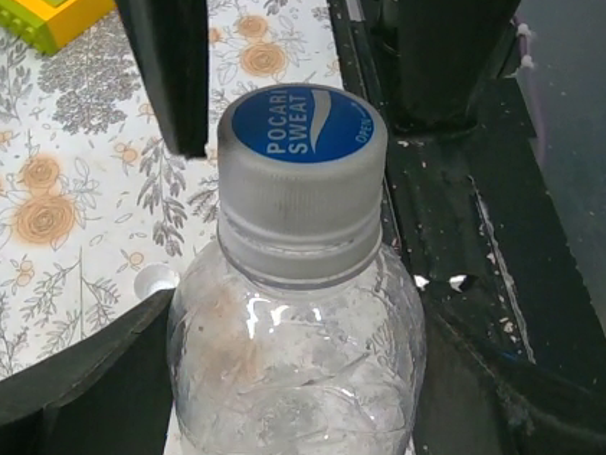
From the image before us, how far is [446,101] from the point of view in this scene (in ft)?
0.34

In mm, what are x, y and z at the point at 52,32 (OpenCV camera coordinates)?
(-209, -163, 471)

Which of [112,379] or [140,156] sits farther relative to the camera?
[140,156]

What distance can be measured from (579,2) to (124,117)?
43.1 cm

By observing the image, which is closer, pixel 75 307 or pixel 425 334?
pixel 425 334

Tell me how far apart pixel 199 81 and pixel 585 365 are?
14.33 inches

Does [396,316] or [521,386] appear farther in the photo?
[396,316]

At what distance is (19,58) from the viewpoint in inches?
18.96

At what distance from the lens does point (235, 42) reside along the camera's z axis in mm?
497

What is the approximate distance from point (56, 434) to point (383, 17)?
451 mm

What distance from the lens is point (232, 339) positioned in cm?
11.2

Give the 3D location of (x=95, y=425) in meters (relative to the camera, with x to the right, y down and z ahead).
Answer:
(-0.033, 0.031, 0.089)

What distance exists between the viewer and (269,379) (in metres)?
0.11

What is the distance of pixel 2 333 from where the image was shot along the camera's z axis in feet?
1.20

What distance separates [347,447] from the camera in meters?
0.12

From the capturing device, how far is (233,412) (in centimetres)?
11.5

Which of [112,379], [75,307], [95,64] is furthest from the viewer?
[95,64]

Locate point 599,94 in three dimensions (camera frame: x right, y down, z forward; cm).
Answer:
(25.3, -11.3, 48.0)

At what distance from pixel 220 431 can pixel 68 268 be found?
30.8cm

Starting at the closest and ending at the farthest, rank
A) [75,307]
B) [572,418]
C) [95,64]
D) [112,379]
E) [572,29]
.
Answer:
[572,418] < [112,379] < [75,307] < [95,64] < [572,29]

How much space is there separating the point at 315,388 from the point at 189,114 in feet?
0.20

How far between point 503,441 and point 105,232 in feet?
1.20

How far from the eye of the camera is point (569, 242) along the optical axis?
0.41 meters
